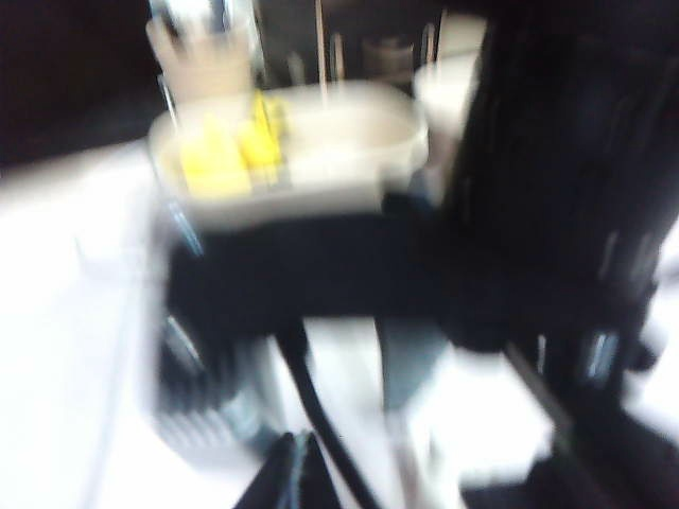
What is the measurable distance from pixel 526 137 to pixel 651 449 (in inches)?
2.60

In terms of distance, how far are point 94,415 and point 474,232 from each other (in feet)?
0.651

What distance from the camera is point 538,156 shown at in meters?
0.097

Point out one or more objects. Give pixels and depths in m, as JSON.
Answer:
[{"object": "bird", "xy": [260, 143], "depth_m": 0.333}, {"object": "duck", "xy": [213, 163], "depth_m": 0.306}]

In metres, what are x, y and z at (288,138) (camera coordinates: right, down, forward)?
(-0.047, -0.092, 0.376)

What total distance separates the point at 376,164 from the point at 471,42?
0.184m

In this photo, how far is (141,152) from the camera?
397 mm

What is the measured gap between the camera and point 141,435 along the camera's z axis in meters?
0.215

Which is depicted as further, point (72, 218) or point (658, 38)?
point (72, 218)

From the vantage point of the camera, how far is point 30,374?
24.0 centimetres

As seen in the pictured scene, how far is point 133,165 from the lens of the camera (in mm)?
383

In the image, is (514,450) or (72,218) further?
(72,218)

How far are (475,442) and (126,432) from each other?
0.507 feet

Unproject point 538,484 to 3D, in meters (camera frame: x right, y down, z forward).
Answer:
(0.040, 0.048, 0.102)

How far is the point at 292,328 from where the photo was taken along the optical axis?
4.22 inches

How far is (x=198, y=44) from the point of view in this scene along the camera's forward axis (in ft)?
1.073

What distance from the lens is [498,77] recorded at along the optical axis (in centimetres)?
10.2

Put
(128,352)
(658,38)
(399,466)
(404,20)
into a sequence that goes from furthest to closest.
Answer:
(404,20) → (128,352) → (399,466) → (658,38)
